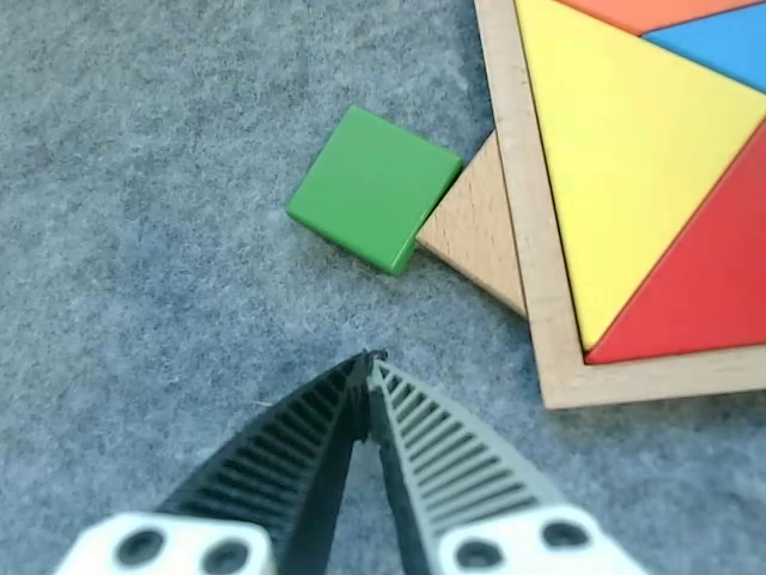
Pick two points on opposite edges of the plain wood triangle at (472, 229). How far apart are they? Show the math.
True size ≈ 2.4 cm
Edges: (416, 239), (510, 223)
Size in the image = sqrt((510 - 416)^2 + (239 - 223)^2) = 95 px
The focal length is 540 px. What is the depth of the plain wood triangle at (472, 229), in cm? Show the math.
Depth = focal length * true size / size in the image = 540 * 2.4 / 95 = 13.6 cm
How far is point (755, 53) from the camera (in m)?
0.12
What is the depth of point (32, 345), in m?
0.18
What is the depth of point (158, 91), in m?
0.18
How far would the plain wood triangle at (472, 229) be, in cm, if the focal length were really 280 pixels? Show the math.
Depth = focal length * true size / size in the image = 280 * 2.4 / 95 = 7.1 cm
